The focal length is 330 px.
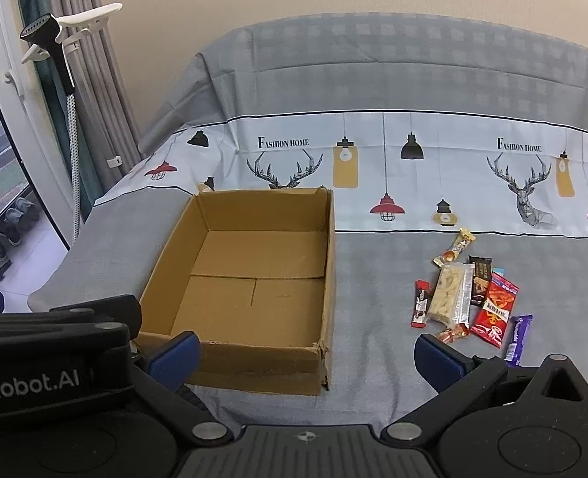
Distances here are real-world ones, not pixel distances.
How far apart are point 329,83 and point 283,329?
1.927ft

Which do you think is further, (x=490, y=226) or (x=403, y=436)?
(x=490, y=226)

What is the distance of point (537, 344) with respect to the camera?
43.5cm

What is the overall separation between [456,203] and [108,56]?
120.4 centimetres

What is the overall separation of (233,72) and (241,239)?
432 mm

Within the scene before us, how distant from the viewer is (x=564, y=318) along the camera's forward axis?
0.45m

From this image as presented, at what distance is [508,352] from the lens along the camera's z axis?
429 millimetres

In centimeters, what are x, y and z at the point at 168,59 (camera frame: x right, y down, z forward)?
(-42.6, -60.4, 93.8)

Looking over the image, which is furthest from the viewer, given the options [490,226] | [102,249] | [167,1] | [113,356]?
[167,1]

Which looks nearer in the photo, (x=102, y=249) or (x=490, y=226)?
(x=102, y=249)

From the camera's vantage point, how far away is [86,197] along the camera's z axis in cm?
95.1

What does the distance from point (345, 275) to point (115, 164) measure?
80.0cm

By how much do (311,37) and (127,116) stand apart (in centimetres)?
75.2

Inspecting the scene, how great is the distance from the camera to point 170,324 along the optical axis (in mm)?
529

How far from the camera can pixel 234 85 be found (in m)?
0.77

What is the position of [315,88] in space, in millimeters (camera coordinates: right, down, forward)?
(51, -373, 761)

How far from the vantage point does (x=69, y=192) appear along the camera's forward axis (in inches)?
41.31

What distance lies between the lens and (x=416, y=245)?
656 millimetres

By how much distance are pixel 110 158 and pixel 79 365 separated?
1.06 m

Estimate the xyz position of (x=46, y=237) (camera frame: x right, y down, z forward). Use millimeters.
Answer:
(-1741, -42, 1842)

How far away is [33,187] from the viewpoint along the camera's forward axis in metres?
0.95

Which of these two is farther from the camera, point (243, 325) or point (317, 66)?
point (317, 66)

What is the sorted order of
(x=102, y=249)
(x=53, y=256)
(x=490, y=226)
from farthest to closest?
(x=53, y=256) → (x=490, y=226) → (x=102, y=249)
